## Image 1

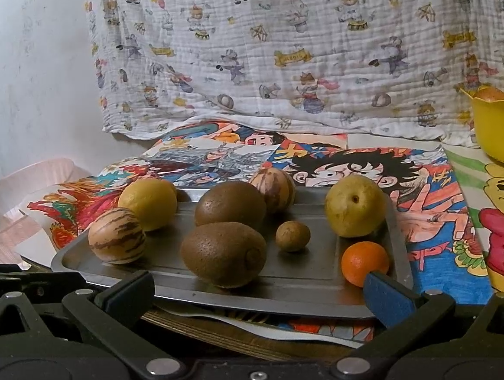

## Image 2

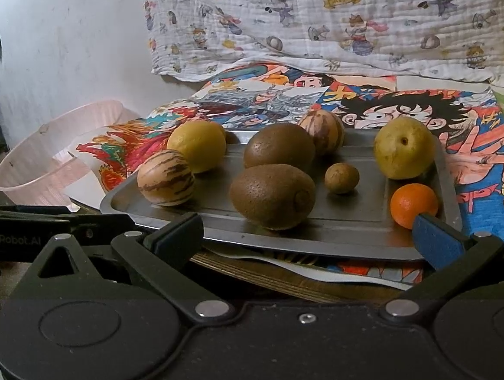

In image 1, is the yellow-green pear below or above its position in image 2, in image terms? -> Below
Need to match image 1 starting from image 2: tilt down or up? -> Up
